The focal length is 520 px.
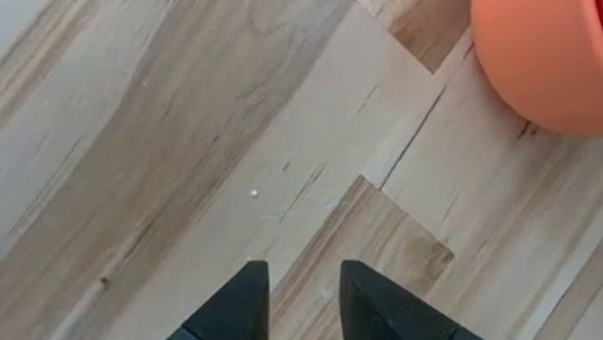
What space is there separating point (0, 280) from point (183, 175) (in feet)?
0.188

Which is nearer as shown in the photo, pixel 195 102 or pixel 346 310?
pixel 346 310

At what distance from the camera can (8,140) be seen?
132mm

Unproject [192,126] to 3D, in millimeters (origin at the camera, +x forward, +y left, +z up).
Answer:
(147, 31, 12)

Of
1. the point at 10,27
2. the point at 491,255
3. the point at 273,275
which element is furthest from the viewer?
the point at 491,255

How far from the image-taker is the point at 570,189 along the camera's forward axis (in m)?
0.185

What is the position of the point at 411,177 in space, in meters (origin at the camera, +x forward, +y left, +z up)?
(0.167, -0.035, -0.003)

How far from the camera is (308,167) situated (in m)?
0.157

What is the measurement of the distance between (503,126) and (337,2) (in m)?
0.069

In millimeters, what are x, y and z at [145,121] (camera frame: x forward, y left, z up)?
(143, 44, 14)

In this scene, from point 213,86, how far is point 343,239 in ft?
0.200

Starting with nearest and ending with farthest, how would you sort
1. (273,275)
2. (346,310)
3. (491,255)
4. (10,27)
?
1. (346,310)
2. (10,27)
3. (273,275)
4. (491,255)

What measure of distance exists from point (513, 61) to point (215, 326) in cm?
12.1

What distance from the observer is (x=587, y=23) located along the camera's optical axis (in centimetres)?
12.1

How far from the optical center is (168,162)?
0.145m

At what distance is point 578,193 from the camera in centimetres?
18.6

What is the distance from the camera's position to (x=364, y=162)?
0.162m

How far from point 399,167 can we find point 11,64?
0.116 meters

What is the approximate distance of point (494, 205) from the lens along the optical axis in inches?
6.94

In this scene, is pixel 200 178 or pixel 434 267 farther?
pixel 434 267

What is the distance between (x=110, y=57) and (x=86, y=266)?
5.8 centimetres

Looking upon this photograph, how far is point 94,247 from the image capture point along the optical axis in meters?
0.139

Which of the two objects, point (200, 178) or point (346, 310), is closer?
point (346, 310)
